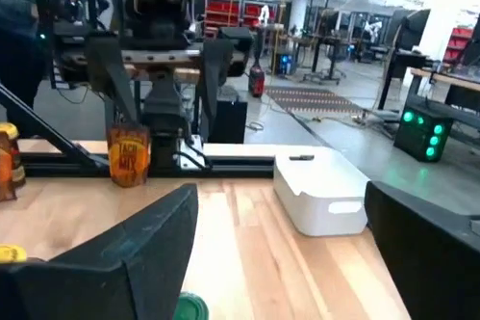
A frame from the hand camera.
<question>Which side of the frame should the arm head for if it wants to avoid the lid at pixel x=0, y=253: right or left?</question>
<answer>Right</answer>
<question>Which of the two gets the larger horizontal pixel coordinate, the green-lidded jar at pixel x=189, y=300 or the lid?</question>
<answer>The green-lidded jar</answer>
<question>Which way, right or left, should a helper shove the green-lidded jar, as seen by the camera, so the gap between it and the gripper shrinks?</question>
<answer>Right</answer>
